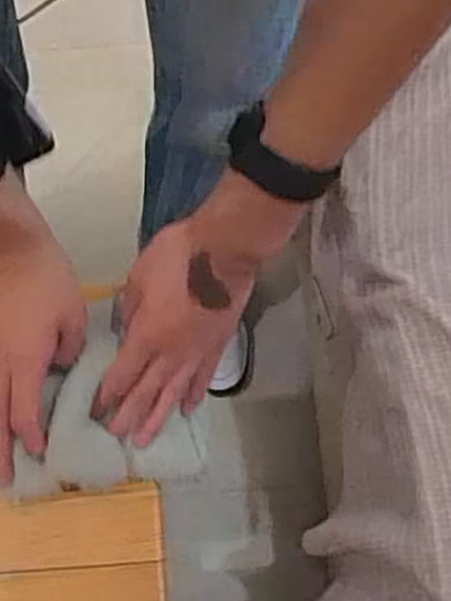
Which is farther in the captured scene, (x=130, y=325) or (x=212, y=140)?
(x=212, y=140)

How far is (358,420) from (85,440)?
0.299 metres

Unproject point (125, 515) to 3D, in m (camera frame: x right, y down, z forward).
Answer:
(-0.072, 0.156, 0.535)

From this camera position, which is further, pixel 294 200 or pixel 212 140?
pixel 212 140

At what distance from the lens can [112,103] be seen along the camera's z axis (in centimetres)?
127.0

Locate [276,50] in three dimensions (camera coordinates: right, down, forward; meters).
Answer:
(0.045, -0.224, 0.724)

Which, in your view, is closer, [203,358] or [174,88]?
[203,358]

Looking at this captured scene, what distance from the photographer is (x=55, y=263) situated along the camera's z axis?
512 millimetres

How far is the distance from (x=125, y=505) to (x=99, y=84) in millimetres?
887

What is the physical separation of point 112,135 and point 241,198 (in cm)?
87.0

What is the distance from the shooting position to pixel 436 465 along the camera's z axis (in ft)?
2.008

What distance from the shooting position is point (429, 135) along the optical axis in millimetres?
755

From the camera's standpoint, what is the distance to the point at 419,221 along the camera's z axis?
71.3 cm

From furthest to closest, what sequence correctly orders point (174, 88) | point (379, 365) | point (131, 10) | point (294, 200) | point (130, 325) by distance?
1. point (131, 10)
2. point (174, 88)
3. point (379, 365)
4. point (130, 325)
5. point (294, 200)

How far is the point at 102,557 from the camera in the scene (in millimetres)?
523

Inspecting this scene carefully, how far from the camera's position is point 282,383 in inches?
47.32

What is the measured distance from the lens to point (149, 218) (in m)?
0.987

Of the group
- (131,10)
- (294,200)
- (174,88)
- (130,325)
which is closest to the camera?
(294,200)

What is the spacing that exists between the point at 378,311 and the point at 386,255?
5.2cm

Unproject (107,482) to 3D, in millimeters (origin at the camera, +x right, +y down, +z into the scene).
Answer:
(-81, 125, 510)

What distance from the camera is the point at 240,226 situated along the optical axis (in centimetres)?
46.3

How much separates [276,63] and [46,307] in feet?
1.174

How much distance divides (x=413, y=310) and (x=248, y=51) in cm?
26.9
